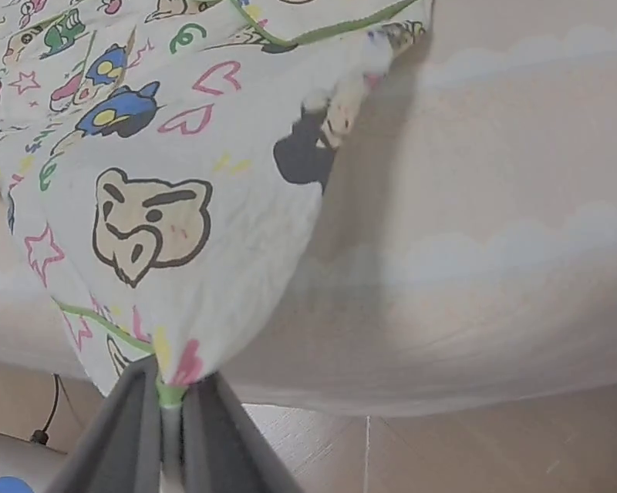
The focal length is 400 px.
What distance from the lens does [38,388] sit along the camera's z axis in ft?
1.99

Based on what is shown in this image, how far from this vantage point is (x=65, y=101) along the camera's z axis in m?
0.21

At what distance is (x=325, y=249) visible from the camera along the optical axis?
156 mm

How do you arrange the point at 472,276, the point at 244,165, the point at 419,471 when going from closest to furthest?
the point at 244,165, the point at 472,276, the point at 419,471

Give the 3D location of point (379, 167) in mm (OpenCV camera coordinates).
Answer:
(29, -30, 162)

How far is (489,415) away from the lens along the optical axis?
50.5 cm

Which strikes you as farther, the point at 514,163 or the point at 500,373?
the point at 500,373

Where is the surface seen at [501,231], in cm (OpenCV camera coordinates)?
(7.0, -0.3, 14.9)

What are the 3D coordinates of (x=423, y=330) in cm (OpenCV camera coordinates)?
(4.3, 3.1, 15.6)

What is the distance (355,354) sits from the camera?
0.540 feet

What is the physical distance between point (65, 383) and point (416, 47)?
71.7 centimetres

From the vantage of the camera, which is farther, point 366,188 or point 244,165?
point 366,188

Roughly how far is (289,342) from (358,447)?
42.0 cm

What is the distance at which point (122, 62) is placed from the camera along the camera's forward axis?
0.677 feet

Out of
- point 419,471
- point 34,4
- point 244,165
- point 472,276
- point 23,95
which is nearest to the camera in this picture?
point 244,165

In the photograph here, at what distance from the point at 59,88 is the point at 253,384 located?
0.22 metres

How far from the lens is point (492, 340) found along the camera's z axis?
0.512 feet

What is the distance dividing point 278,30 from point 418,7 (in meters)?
0.07

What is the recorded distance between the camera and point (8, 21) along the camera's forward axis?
269 millimetres

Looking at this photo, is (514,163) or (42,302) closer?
(514,163)

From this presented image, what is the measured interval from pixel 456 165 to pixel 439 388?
96mm

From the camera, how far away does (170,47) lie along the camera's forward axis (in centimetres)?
19.2
